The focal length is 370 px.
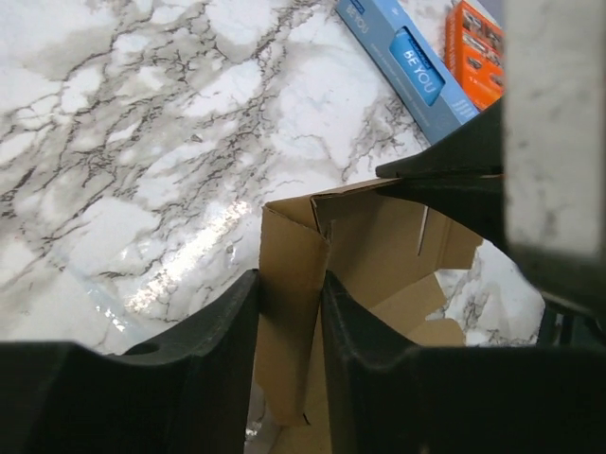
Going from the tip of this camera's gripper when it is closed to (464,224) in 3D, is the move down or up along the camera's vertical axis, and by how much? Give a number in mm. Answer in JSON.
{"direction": "up", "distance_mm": 21}

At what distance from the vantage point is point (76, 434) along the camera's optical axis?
3.5 centimetres

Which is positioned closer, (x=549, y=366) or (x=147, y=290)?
(x=549, y=366)

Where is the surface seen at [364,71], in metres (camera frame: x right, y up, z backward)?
(0.050, 0.138, -0.318)

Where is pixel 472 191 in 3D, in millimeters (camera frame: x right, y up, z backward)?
(51, 12, -112)

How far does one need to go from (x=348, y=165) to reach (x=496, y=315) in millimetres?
157

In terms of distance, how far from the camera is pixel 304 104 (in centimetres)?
26.8

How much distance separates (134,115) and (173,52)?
5.8cm

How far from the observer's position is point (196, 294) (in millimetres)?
182

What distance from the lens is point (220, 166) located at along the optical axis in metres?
0.216

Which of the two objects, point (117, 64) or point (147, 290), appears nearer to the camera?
point (147, 290)

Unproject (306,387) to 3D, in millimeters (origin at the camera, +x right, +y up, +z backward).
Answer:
(0, -61, -144)

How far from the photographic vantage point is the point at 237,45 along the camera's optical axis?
0.854 ft

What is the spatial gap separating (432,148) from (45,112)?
0.184 m

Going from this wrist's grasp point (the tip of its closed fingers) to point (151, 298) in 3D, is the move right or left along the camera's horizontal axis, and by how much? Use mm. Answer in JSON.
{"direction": "left", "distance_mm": 65}

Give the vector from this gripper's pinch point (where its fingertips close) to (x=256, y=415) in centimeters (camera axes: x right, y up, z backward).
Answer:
(-1.7, -6.8, -2.3)

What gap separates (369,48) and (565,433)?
0.347 m

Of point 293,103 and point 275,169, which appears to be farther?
point 293,103

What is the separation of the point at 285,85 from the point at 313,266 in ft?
0.619

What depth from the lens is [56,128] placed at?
18.2 cm

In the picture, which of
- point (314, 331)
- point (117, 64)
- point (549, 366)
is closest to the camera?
point (549, 366)

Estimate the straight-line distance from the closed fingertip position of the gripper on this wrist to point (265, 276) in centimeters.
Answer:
1.5

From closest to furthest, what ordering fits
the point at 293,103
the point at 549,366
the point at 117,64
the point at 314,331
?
the point at 549,366 → the point at 314,331 → the point at 117,64 → the point at 293,103

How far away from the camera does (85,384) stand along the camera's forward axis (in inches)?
1.41

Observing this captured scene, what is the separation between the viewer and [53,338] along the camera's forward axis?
0.149m

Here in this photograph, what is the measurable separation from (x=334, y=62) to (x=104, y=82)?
0.583ft

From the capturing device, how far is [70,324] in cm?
15.3
